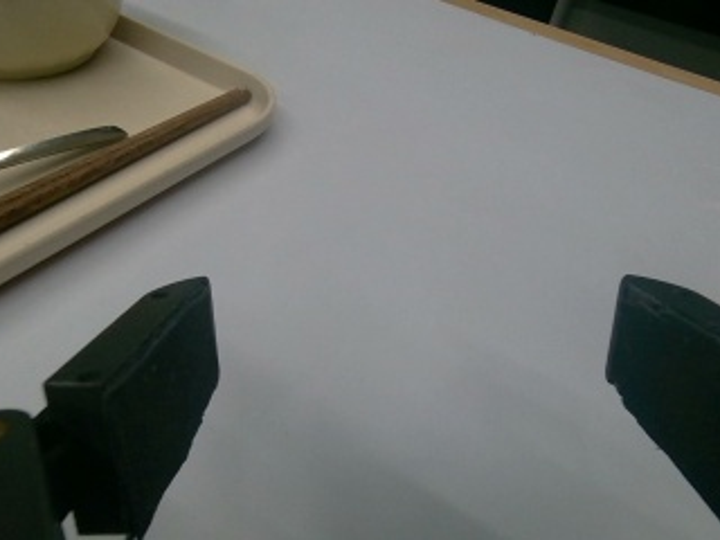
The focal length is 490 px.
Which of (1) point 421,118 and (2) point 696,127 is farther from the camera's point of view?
(2) point 696,127

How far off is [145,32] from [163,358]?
9.82 inches

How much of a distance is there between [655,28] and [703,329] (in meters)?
1.680

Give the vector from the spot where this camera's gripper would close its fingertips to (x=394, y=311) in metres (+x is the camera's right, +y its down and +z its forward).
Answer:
(0.001, 0.008, 0.054)

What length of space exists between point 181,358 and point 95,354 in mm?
14

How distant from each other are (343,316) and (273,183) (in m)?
0.074

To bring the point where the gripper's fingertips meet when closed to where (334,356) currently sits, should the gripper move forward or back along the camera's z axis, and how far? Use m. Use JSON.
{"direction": "forward", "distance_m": 0.039}

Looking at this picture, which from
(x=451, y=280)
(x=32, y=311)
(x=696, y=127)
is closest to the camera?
(x=32, y=311)

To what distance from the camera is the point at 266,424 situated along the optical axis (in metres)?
0.133

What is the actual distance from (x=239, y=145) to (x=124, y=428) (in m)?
0.167

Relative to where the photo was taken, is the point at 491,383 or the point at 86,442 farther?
the point at 491,383

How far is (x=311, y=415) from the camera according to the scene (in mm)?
137

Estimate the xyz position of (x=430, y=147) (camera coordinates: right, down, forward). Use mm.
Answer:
(35, -60, 240)

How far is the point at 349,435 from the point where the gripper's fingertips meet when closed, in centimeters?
4.7

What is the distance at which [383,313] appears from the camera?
0.540ft

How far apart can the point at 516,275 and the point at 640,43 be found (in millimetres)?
1585

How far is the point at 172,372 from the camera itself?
0.253ft

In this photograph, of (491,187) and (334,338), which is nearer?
(334,338)

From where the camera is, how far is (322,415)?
0.137 m

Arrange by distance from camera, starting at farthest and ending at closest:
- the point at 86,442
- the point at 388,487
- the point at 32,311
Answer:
the point at 32,311 > the point at 388,487 > the point at 86,442

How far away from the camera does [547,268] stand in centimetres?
19.0

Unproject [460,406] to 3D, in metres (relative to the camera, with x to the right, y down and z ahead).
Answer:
(0.030, 0.040, 0.144)

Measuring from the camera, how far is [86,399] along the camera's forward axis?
0.200ft

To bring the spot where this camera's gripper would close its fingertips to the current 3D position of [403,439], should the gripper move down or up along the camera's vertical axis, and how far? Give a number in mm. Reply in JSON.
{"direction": "down", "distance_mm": 40}

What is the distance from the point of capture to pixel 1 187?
0.599 ft

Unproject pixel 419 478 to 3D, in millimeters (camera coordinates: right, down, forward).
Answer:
(16, 55, 128)

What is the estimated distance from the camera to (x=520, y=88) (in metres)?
0.301
